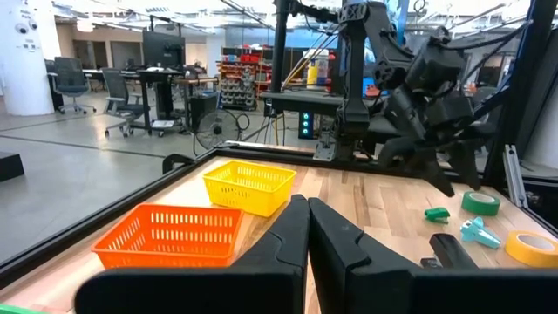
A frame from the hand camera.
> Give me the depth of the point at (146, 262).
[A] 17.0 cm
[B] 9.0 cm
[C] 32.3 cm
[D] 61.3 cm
[C]
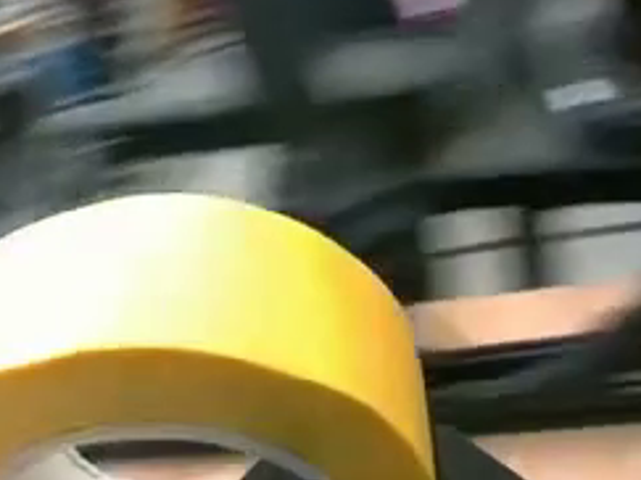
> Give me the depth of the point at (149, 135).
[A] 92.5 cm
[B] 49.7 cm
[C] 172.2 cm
[A]
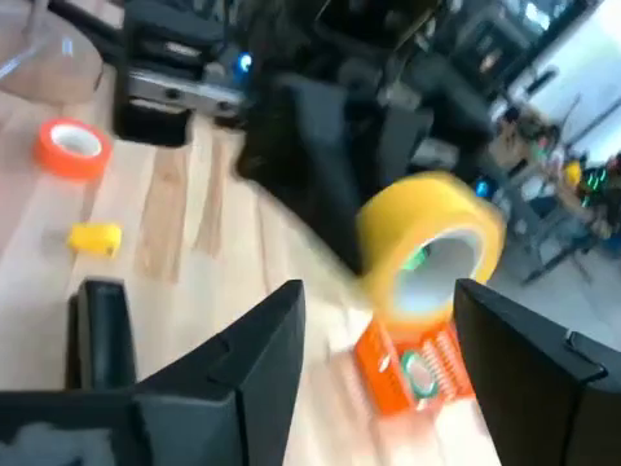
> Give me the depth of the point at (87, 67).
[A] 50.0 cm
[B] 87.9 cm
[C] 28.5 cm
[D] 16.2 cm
[A]
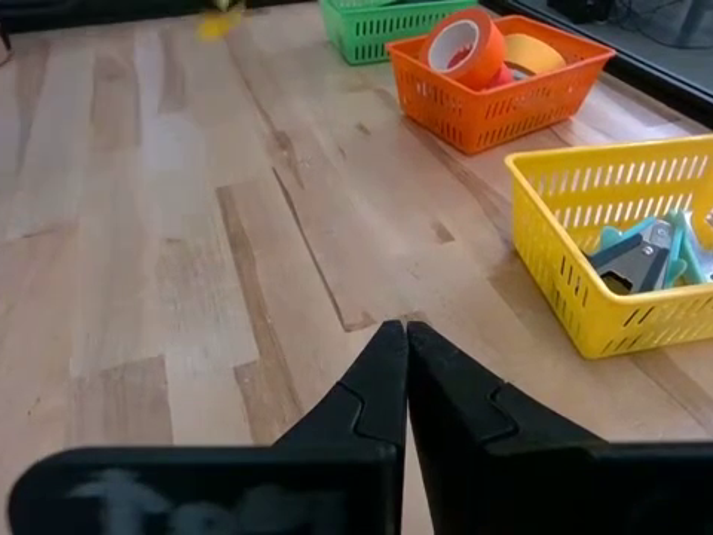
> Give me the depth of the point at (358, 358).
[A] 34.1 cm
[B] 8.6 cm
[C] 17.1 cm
[B]
